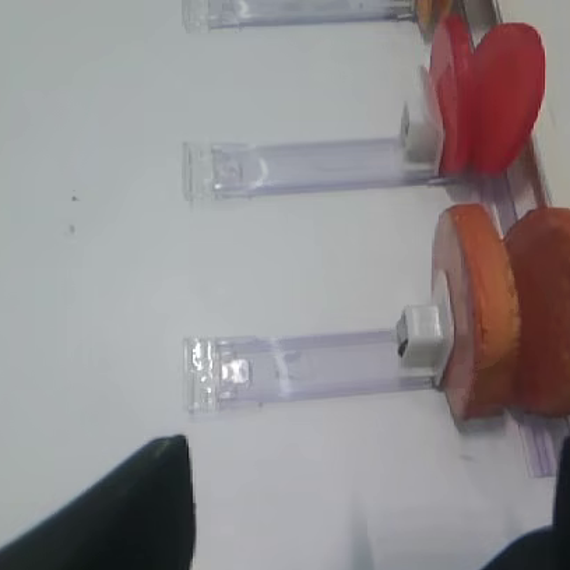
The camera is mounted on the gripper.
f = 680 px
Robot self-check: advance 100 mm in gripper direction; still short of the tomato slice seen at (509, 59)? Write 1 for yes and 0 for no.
1
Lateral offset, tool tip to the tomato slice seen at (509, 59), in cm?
7.4 cm right to line up with the tomato slice seen at (509, 59).
